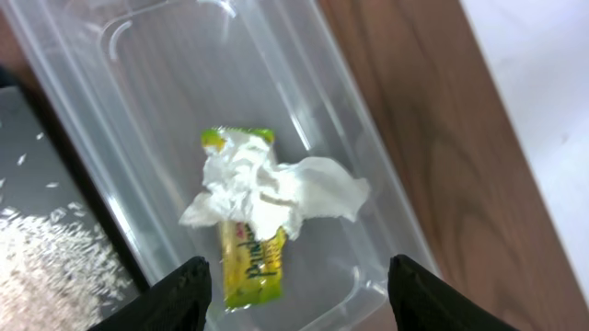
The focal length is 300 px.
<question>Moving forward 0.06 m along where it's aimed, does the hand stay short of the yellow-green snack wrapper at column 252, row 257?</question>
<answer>yes</answer>
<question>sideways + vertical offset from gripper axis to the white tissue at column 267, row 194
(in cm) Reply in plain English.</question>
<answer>To center the white tissue at column 267, row 194 on the tool axis, the gripper moves 2.0 cm left and 3.8 cm down.</answer>
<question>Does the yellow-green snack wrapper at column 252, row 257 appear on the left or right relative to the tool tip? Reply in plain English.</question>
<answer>To grasp the yellow-green snack wrapper at column 252, row 257, the jaws have to slide left.</answer>
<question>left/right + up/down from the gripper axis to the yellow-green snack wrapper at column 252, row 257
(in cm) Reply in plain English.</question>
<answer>Aligning the claw with the yellow-green snack wrapper at column 252, row 257 in the end effector's frame takes 3.2 cm left and 8.7 cm down.</answer>
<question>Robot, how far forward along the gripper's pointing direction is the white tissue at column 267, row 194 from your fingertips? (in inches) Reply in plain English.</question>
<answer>Depth-wise, along the approach, the white tissue at column 267, row 194 lies in front of the fingers by 4.3 in.</answer>
